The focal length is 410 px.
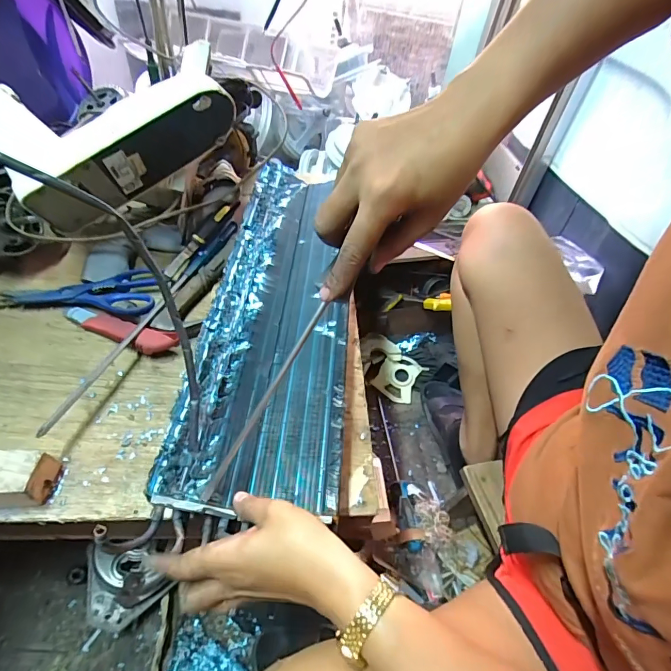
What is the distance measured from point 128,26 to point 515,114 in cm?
117.9

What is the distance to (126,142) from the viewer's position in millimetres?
453

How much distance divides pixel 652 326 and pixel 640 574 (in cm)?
13.8

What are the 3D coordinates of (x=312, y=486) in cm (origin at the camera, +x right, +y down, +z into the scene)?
(-2.1, 13.2, 35.9)

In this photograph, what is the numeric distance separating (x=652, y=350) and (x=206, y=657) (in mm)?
610

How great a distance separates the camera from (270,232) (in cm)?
59.9

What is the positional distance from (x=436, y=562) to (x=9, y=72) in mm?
1065

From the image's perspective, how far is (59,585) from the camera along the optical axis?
1.929 ft

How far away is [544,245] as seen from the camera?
56.0cm

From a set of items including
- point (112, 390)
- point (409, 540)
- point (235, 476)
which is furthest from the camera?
point (409, 540)

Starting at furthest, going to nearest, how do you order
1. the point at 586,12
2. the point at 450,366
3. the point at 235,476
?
the point at 450,366, the point at 235,476, the point at 586,12

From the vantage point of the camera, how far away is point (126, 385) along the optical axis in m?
0.448

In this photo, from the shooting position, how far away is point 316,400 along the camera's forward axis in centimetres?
41.6

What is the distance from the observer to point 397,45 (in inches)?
43.89

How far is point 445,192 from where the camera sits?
26.4 centimetres

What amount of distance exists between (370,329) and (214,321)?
0.485m

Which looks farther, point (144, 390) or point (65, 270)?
point (65, 270)

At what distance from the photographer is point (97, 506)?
36.5cm

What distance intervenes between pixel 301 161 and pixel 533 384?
0.691 meters

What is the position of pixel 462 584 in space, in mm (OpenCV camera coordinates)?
(194, 378, 624)

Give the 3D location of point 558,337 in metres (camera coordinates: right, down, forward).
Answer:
(0.290, 0.003, 0.534)

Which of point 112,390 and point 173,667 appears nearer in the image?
point 112,390

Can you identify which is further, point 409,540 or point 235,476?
point 409,540
